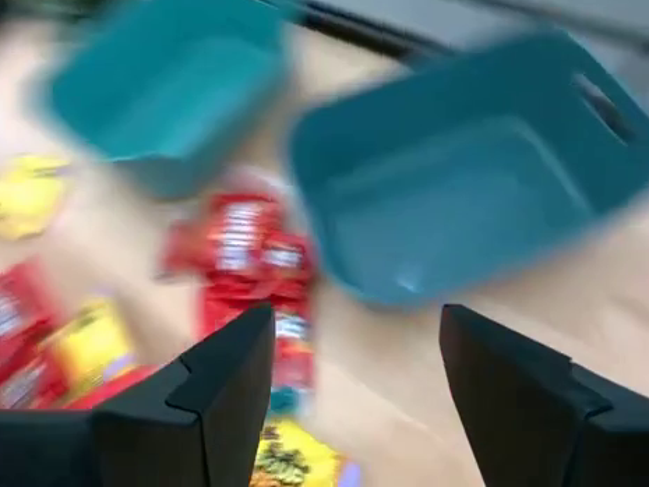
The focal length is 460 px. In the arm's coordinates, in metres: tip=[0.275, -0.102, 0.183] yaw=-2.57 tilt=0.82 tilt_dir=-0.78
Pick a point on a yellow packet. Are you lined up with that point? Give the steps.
Yellow packet: pixel (94, 349)
Where the gripper would land if lowered vertically: (405, 401)
Offset right in the image ~ -0.213 m
Offset up in the image ~ 0.036 m
Image right, in the arm's axes = (cos(yaw), sin(yaw)) = (cos(-2.57), sin(-2.57)) = (-0.841, -0.541)
Image up, in the arm's axes = (-sin(yaw), cos(yaw)) = (0.541, -0.841)
Move = offset right * image right + offset up * image up = -0.213 * (-0.841, -0.541) + 0.036 * (0.541, -0.841) = (0.199, 0.085) m
Goal = tip + move = (0.275, -0.102) + (0.199, 0.085) = (0.474, -0.017) m
Distance to move = sqrt(0.199**2 + 0.085**2) = 0.216 m
Lined up (within 0.02 m)? 0.216 >= 0.02, so no
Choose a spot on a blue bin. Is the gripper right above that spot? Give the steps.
Blue bin: pixel (462, 166)
Where the gripper would land if lowered vertically: (405, 401)
Offset right in the image ~ 0.055 m
Offset up in the image ~ 0.167 m
Image right, in the arm's axes = (cos(yaw), sin(yaw)) = (cos(-2.57), sin(-2.57)) = (-0.841, -0.541)
Image up, in the arm's axes = (-sin(yaw), cos(yaw)) = (0.541, -0.841)
Move = offset right * image right + offset up * image up = 0.055 * (-0.841, -0.541) + 0.167 * (0.541, -0.841) = (0.044, -0.170) m
Goal = tip + move = (0.275, -0.102) + (0.044, -0.170) = (0.319, -0.272) m
Distance to move = sqrt(0.044**2 + (-0.170)**2) = 0.176 m
Lined up (within 0.02 m)? 0.176 >= 0.02, so no
